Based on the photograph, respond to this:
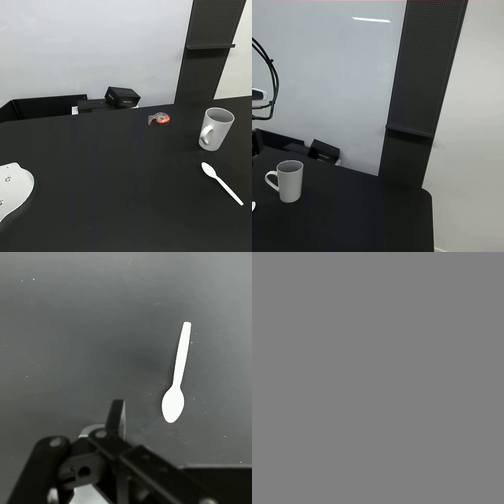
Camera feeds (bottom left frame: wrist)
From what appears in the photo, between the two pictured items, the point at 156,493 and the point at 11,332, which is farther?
the point at 11,332

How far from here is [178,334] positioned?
352 millimetres

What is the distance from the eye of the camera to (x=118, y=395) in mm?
389

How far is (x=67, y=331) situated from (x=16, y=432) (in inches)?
7.42

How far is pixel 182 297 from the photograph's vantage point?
0.336m

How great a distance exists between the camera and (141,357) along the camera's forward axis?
0.367 metres

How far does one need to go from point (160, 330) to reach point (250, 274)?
136 mm

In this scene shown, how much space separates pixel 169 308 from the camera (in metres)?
0.342

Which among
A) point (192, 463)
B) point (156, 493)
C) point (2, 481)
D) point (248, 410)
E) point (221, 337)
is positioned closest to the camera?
point (156, 493)

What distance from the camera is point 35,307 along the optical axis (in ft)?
1.176

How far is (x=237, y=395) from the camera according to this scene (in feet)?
1.223

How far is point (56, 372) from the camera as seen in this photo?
386 millimetres

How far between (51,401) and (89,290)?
0.174 m

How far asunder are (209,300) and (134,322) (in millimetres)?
104

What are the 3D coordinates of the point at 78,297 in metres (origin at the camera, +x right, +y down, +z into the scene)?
(-0.062, -0.107, 0.349)

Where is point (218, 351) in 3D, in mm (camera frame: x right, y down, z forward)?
(131, -37, 355)

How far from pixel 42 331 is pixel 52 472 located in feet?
1.005

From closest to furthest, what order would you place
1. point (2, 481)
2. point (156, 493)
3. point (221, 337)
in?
point (156, 493)
point (221, 337)
point (2, 481)

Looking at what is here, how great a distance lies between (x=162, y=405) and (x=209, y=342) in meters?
0.115

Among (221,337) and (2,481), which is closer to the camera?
(221,337)

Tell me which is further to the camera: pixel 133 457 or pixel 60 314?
pixel 60 314

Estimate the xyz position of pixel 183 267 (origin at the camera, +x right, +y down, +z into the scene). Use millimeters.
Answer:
(74, -142, 325)

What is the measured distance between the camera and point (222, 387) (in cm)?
37.1
